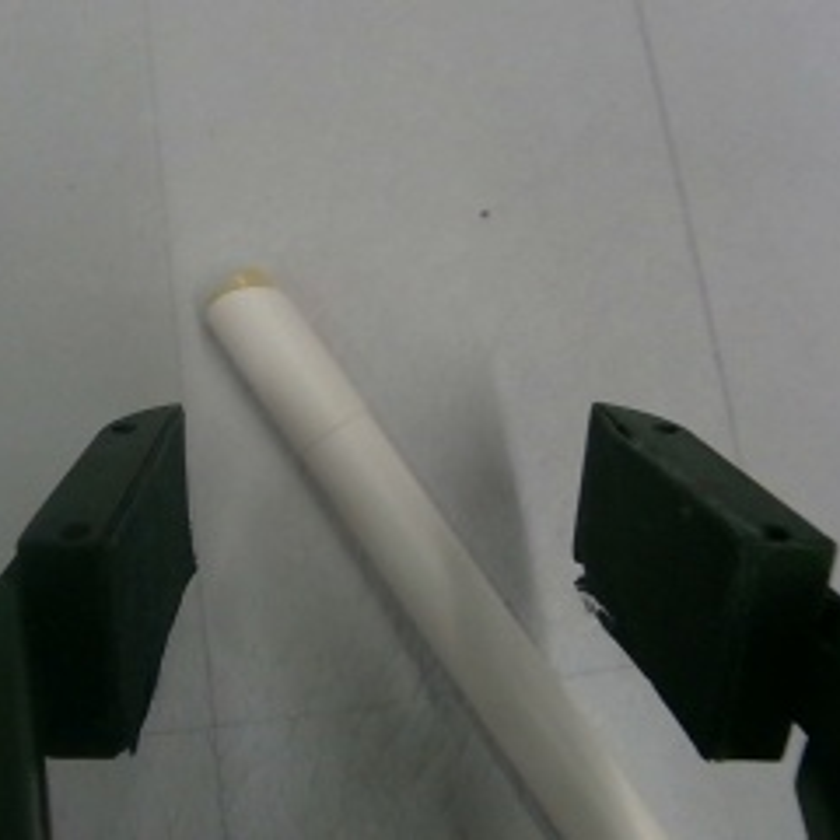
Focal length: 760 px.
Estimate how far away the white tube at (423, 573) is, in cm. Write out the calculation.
True span ≈ 1.3 cm
Endpoints: (393, 594), (462, 546)
Span in the image = √((462 - 393)² + (594 - 546)²) = 84 px
Distance = focal length · true span / span in the image = 760 · 1.3 / 84 = 11.8 cm
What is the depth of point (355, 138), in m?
0.13
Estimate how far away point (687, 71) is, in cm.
14.2
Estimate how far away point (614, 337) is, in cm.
13.2
